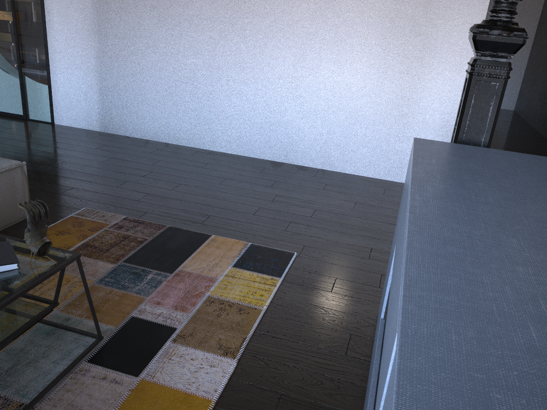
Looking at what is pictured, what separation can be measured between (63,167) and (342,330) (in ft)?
8.84

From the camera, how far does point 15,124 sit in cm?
481

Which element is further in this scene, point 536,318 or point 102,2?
point 102,2

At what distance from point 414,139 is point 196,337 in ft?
3.91

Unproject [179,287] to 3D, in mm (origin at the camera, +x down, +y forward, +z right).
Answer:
(380, 2265, -451)

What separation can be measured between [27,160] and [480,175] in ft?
11.5

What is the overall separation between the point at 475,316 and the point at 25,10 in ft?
17.1

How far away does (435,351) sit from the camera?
2.14 feet

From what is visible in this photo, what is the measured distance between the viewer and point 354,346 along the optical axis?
1.98m

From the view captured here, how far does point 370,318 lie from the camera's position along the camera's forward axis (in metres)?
2.18

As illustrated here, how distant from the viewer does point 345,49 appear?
391cm

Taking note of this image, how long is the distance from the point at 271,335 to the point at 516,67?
8687 mm

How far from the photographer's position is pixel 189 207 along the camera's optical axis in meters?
3.21

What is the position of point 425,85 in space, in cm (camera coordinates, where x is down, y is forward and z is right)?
(-99, 383, 123)

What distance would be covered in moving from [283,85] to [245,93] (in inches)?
14.3

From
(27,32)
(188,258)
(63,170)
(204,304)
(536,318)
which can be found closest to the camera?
(536,318)

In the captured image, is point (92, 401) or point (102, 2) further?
point (102, 2)

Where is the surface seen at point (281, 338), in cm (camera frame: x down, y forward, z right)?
(55, 199, 3)

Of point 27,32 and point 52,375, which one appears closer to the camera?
point 52,375

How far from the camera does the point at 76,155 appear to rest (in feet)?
13.3

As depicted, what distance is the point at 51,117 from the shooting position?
16.3 feet

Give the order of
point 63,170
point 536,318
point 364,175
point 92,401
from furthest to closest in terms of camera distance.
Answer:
point 364,175
point 63,170
point 92,401
point 536,318

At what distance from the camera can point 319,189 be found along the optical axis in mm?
3783
